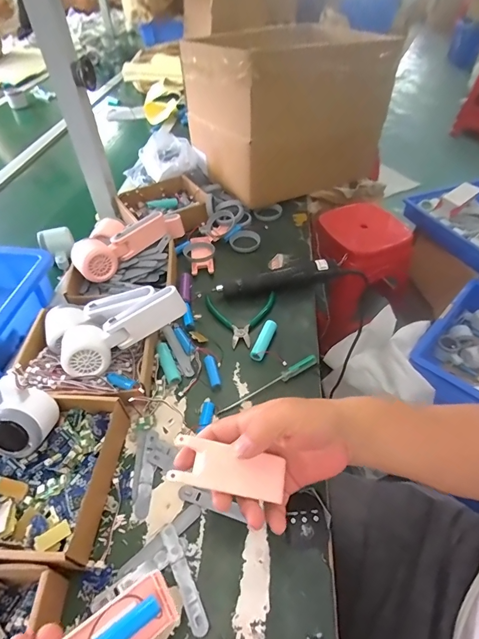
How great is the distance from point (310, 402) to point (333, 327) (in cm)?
111.1

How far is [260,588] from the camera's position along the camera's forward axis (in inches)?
13.43

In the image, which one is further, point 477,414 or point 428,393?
point 428,393

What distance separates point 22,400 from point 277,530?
0.946ft

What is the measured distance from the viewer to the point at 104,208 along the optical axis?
0.74 meters

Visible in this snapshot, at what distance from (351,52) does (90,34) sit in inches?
78.13

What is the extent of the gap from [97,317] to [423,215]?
1.34 metres

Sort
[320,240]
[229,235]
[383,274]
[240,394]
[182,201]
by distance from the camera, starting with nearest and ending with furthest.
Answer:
[240,394]
[229,235]
[182,201]
[320,240]
[383,274]

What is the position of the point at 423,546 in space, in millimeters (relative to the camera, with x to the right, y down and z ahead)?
(250, 309, 491)

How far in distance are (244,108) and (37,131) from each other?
111.2cm

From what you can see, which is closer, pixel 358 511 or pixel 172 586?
pixel 172 586

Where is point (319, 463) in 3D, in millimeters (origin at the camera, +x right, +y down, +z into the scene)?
(76, 137, 343)

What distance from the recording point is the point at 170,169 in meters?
0.76

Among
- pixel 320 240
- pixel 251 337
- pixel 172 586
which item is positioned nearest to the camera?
pixel 172 586

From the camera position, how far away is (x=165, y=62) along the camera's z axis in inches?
56.01

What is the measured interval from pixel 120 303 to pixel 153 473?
0.728 ft

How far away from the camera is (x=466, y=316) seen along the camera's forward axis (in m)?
1.15

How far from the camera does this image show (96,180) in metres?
0.70

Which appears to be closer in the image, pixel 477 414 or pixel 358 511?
pixel 477 414

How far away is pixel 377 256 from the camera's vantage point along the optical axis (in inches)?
52.53

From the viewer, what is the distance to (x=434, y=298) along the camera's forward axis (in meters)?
1.33

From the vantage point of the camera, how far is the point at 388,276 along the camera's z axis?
4.797ft

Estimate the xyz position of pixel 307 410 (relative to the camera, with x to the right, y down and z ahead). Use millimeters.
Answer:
(63, 83, 331)
